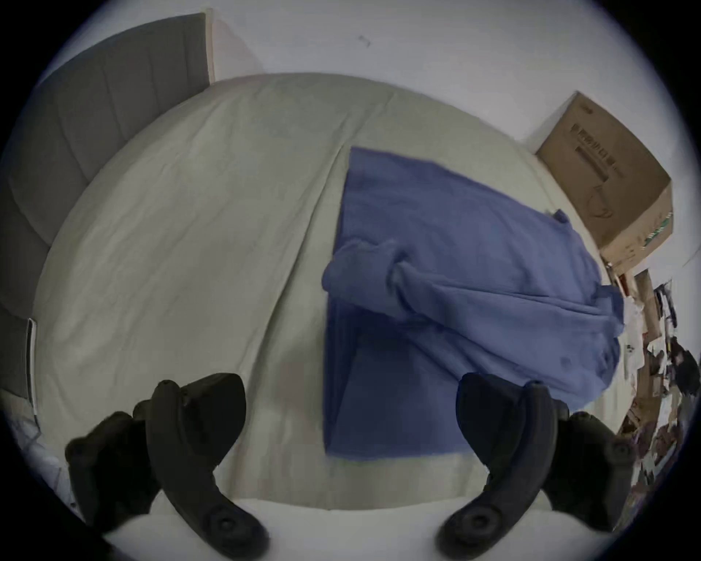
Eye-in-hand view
The real-world distance between the spot at x=363, y=407 and the spot at x=366, y=378 is approximately 1.7 cm.
The real-world distance between the spot at x=362, y=122 and the spot at x=447, y=201 is approximately 20.2 cm.
The real-world distance between the spot at x=236, y=156 and the spot at x=314, y=357 is approximately 23.2 cm.
The range from the camera to the spot at x=236, y=156 is 19.0 cm.
In camera coordinates, the spot at x=447, y=201 has a depth of 20.5 cm.
Given the spot at x=362, y=122 and the spot at x=314, y=357, the farther one from the lens is the spot at x=362, y=122.
The spot at x=363, y=407 sits 10.6 cm from the camera.
